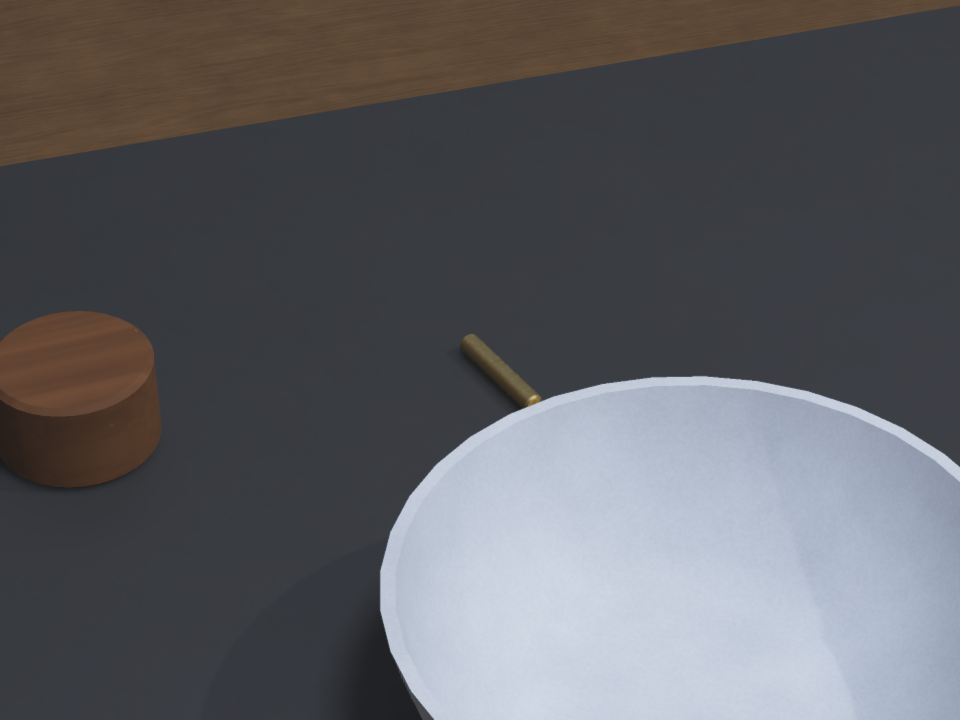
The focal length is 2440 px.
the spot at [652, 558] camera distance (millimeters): 536
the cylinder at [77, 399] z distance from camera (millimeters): 556
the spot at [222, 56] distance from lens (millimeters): 2202
